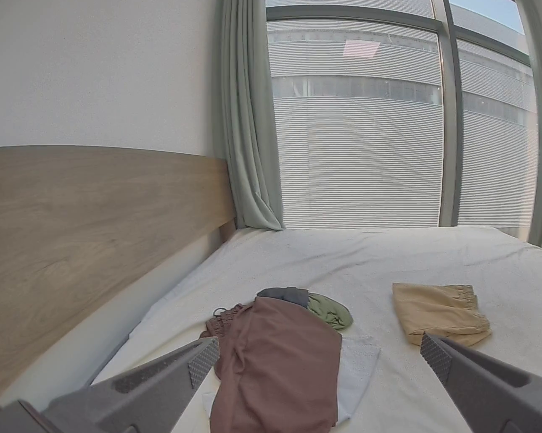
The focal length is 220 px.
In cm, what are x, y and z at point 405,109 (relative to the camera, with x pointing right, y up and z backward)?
(94.8, 81.2, -130.9)

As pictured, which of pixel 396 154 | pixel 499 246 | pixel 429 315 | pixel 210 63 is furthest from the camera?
pixel 396 154

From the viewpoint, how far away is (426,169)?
135.8 cm

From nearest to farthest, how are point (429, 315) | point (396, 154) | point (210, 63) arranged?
point (429, 315) < point (210, 63) < point (396, 154)

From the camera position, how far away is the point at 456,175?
1206 mm

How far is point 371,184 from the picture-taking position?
1.444 m

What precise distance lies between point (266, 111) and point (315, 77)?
47.1cm

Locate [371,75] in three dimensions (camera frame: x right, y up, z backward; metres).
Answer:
(0.676, 1.042, -1.309)

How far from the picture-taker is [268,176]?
140.3 centimetres

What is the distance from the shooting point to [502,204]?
3.810 feet

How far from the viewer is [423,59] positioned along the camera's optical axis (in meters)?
1.205

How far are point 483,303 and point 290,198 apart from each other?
128.3cm

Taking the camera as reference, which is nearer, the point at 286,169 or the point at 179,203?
the point at 179,203

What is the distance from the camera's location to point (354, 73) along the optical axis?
133.0cm

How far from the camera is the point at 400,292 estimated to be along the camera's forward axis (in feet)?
1.764

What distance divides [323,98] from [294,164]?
0.510 metres

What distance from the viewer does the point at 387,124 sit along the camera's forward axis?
4.443ft

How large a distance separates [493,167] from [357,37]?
147.2cm

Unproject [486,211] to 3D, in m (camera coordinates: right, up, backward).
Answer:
(1.703, 0.069, -1.212)

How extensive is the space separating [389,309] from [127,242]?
0.779 meters

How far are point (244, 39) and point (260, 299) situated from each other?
151.4 cm

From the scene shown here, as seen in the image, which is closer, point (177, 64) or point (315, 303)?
point (315, 303)

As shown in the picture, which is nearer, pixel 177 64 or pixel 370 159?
pixel 177 64
